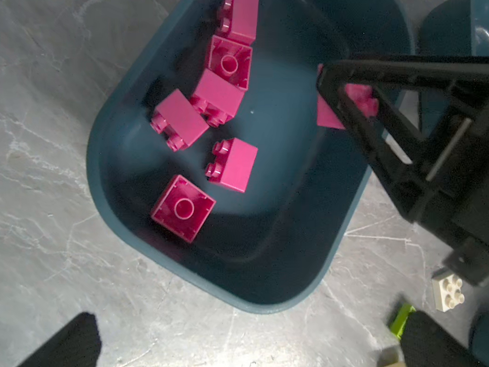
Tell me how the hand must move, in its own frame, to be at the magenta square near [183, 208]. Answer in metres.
Left: 0.048 m / down: 0.041 m / forward: 0.115 m
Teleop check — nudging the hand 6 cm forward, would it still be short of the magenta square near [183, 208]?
Yes
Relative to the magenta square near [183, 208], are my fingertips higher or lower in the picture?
Lower
